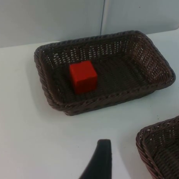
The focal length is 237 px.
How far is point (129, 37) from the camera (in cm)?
62.3
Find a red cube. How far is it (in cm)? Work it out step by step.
Position in the image: (83, 76)
Endpoints: (80, 62), (88, 91)
Span in pixels = √((88 − 80)² + (91 − 62)²) = 30 px
Real span ≈ 7.0 cm
Depth = focal length × real span ÷ span in pixels = 237 × 7.0 ÷ 30 = 55.3 cm
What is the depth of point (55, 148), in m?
0.477
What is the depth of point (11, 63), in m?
0.609
